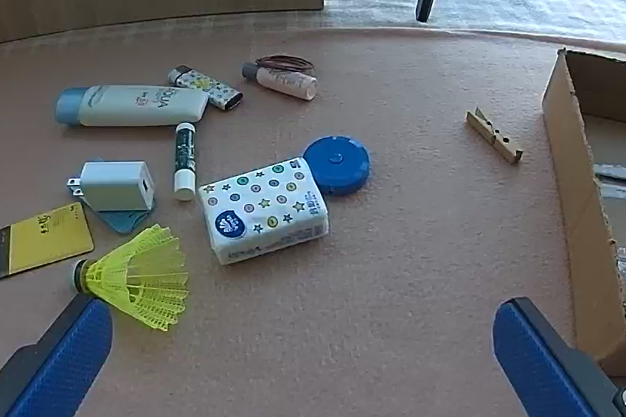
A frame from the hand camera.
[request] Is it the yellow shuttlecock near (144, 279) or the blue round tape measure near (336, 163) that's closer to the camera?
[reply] The yellow shuttlecock, by the look of it.
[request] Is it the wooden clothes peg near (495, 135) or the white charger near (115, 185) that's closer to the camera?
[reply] The white charger, by the look of it.
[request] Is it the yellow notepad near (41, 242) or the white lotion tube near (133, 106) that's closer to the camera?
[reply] The yellow notepad, by the look of it.
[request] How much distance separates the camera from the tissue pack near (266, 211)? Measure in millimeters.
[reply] I'd estimate 280 mm.
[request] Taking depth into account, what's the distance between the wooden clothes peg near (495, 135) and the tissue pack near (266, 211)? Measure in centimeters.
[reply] Around 19.0 cm, point to point.
